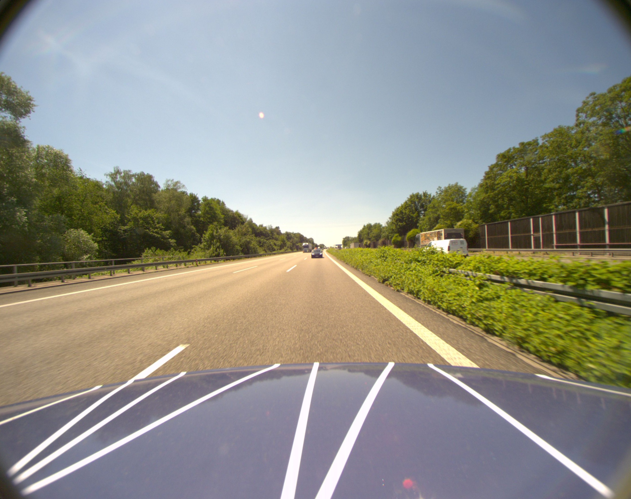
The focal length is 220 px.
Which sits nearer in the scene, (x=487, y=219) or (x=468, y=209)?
(x=487, y=219)

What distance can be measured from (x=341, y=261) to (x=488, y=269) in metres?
20.1

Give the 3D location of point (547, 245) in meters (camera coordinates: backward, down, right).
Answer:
(-23.48, -0.64, 24.48)

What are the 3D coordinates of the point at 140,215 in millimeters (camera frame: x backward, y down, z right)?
(-44354, -7204, -35288)

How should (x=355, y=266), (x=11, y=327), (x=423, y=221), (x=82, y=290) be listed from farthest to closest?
(x=423, y=221)
(x=355, y=266)
(x=82, y=290)
(x=11, y=327)

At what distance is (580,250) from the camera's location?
19.1 meters

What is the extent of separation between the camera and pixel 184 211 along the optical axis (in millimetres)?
57549

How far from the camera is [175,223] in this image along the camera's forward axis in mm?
52215

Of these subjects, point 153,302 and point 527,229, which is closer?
point 153,302

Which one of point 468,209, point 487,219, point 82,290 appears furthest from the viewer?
point 468,209

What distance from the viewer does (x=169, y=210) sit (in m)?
52.8

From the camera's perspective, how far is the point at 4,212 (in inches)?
667

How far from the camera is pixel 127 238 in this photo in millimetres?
45681

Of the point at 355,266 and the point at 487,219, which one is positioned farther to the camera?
the point at 487,219

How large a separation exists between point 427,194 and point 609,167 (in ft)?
142

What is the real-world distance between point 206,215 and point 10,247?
149 feet

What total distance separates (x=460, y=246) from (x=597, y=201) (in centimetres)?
2062

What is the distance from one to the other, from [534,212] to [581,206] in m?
4.69

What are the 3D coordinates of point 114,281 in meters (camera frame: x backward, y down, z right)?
(-13.12, 1.73, -11.98)

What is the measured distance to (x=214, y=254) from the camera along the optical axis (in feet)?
112

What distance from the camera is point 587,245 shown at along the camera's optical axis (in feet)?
64.8

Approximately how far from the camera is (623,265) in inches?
532

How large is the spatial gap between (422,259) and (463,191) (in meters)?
42.9
